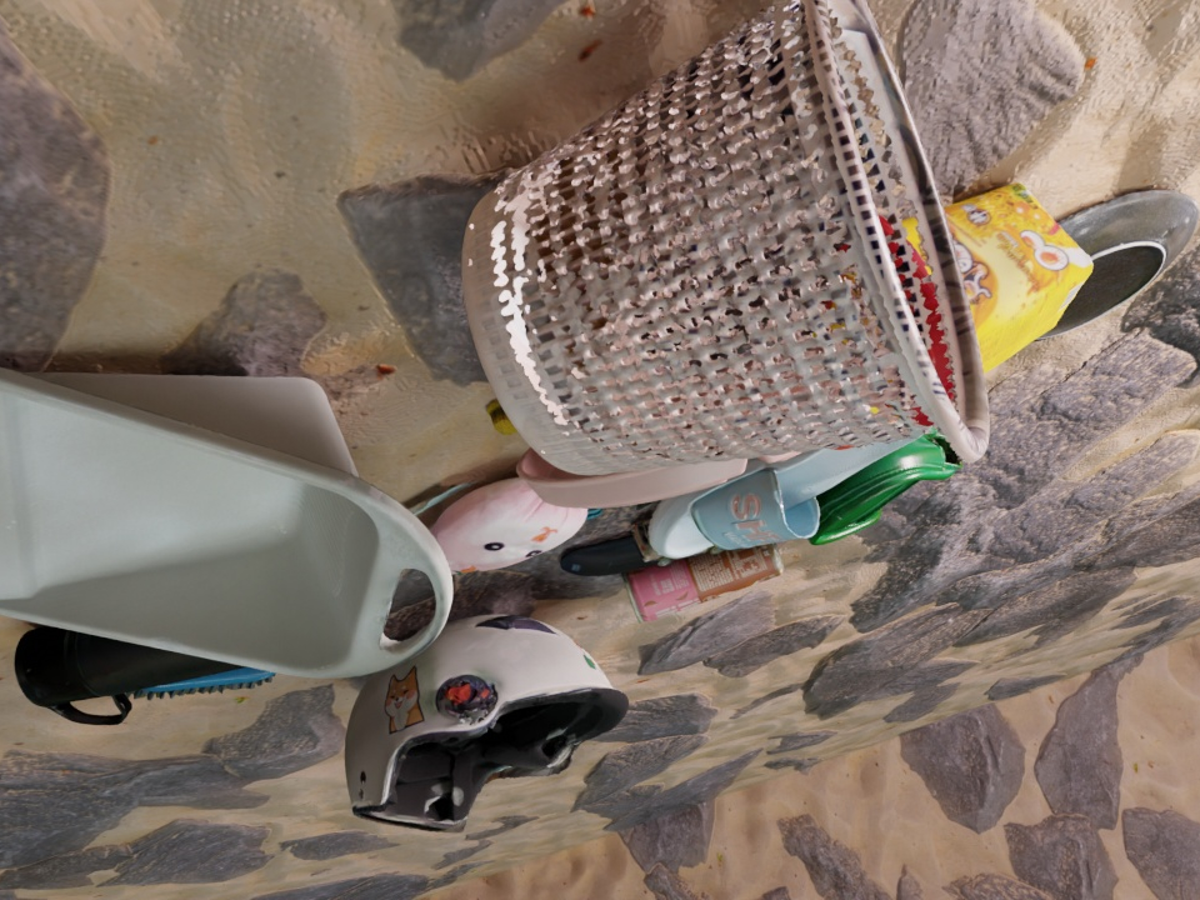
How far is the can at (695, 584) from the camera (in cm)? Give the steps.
Opposite edges: (632, 600), (779, 551)
True size ≈ 14.8 cm
Apparent size = √((779 − 632)² + (600 − 551)²) = 155 px
Focal length ≈ 1150 px
Distance = focal length × true size ÷ apparent size = 1150 × 14.8 ÷ 155 = 109.8 cm
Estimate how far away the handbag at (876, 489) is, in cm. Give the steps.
Opposite edges: (810, 540), (955, 453)
True size ≈ 14.8 cm
Apparent size = √((955 − 810)² + (540 − 453)²) = 169 px
Distance = focal length × true size ÷ apparent size = 1150 × 14.8 ÷ 169 = 100.7 cm
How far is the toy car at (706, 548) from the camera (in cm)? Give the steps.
Opposite edges: (634, 524), (718, 554)
True size ≈ 7.9 cm
Apparent size = √((718 − 634)² + (554 − 524)²) = 89 px
Distance = focal length × true size ÷ apparent size = 1150 × 7.9 ÷ 89 = 102.1 cm
